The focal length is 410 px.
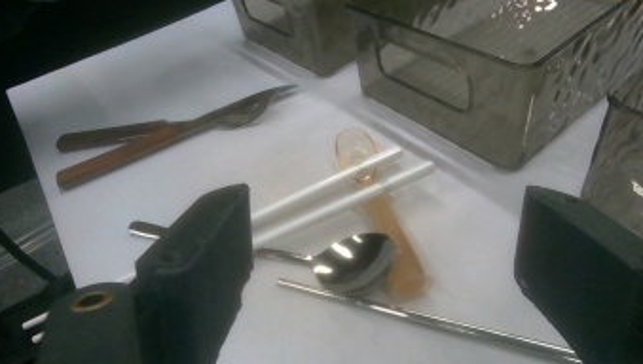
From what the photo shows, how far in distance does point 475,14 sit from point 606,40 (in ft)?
0.56

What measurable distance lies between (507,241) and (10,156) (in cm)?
147.9

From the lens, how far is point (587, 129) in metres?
0.27

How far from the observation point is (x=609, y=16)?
0.724 feet

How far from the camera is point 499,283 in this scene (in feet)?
0.67

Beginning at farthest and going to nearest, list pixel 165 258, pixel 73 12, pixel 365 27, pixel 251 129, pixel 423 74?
1. pixel 73 12
2. pixel 251 129
3. pixel 365 27
4. pixel 423 74
5. pixel 165 258

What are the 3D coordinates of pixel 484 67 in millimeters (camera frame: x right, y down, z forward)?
(89, -62, 218)

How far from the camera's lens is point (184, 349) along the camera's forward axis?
0.07 meters

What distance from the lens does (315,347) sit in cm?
20.1

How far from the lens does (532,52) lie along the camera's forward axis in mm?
337

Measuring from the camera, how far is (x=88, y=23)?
1.12 meters

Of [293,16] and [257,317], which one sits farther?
[293,16]

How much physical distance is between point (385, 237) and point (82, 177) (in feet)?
0.82

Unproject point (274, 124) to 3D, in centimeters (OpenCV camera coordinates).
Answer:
(-3.8, -4.7, 34.1)

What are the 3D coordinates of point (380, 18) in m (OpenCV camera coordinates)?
(0.039, -0.108, 0.269)

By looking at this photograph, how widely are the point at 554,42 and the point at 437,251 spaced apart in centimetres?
24.0

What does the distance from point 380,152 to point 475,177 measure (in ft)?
0.20

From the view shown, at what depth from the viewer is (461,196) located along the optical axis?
0.25 meters

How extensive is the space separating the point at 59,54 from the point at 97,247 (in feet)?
3.59

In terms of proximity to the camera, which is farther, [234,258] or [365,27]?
[365,27]

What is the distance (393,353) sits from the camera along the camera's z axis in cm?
19.1

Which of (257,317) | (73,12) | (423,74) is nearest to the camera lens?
(257,317)

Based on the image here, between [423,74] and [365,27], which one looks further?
[365,27]
